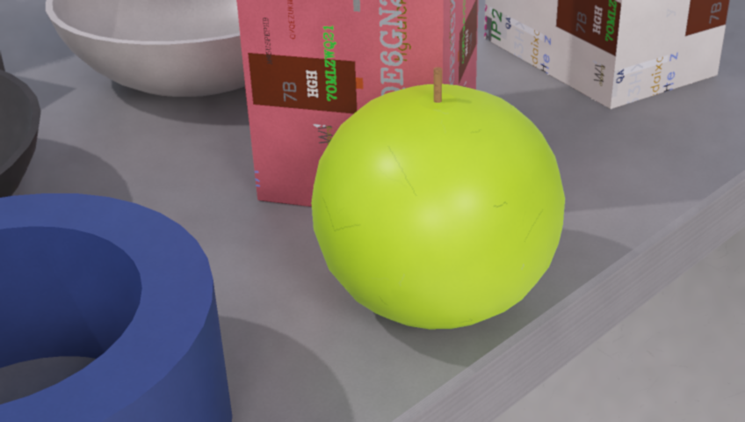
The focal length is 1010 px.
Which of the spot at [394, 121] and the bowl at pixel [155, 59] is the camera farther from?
bowl at pixel [155, 59]
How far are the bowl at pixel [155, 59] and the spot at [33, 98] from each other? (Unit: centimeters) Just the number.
6.1
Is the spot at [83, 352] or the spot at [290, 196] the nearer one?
spot at [83, 352]
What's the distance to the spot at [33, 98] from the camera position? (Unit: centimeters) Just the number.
37.7
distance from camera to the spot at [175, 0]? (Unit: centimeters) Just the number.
52.3
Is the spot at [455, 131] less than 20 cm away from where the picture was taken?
Nope.
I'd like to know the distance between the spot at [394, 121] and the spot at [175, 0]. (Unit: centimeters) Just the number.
27.1
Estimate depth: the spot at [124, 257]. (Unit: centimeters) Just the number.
27.7
